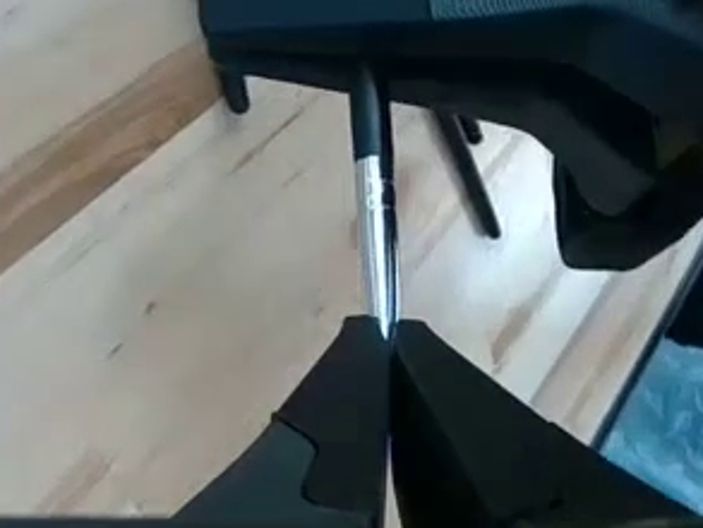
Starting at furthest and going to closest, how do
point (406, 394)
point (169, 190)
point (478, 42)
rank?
1. point (169, 190)
2. point (478, 42)
3. point (406, 394)

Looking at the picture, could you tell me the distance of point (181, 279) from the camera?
0.18m

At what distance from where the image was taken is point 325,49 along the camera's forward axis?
115 millimetres

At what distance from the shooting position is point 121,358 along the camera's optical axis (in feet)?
0.57

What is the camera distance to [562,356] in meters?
0.38

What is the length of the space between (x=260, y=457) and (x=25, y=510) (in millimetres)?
118

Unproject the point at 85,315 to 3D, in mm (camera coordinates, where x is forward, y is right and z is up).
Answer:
(162, -56, -11)

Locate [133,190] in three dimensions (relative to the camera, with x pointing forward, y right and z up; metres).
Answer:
(0.163, -0.047, 0.016)

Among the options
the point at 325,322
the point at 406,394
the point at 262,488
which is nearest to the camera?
the point at 262,488

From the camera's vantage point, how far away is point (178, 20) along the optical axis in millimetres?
161

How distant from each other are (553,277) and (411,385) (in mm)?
274

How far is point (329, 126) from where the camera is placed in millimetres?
208

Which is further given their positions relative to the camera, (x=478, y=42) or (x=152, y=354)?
(x=152, y=354)

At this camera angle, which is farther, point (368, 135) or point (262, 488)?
point (368, 135)

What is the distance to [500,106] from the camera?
134 mm

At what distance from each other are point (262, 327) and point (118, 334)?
0.05m

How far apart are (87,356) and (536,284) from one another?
215 millimetres

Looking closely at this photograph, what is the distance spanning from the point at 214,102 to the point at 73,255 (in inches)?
1.85

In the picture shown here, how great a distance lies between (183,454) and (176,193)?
68mm

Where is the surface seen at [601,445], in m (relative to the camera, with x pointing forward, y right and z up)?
(0.457, 0.143, -0.104)

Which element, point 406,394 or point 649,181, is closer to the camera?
point 406,394

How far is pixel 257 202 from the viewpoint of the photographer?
0.636 feet

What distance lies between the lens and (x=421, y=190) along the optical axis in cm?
24.9
